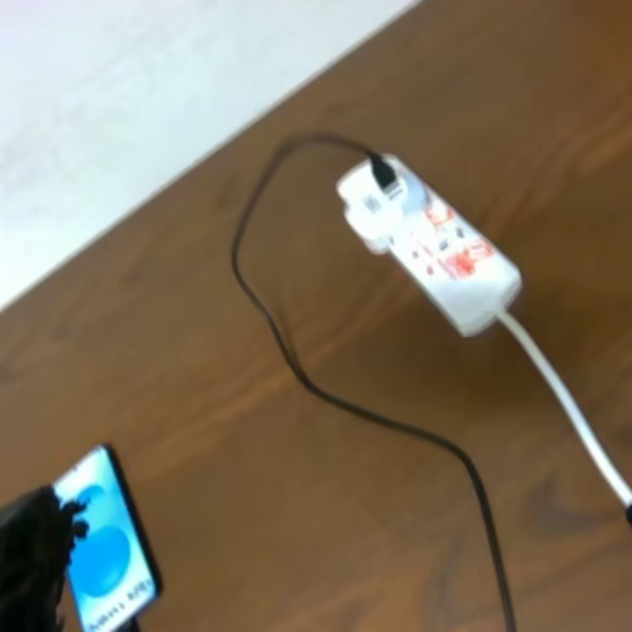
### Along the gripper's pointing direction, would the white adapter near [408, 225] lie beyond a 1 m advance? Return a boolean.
False

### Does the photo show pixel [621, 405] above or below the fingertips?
Above

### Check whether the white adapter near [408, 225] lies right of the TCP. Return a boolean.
True

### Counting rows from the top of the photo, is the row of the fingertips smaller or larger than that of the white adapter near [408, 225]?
Larger

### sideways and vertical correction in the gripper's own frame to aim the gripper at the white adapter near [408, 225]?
0.064 m to the right / 0.064 m down

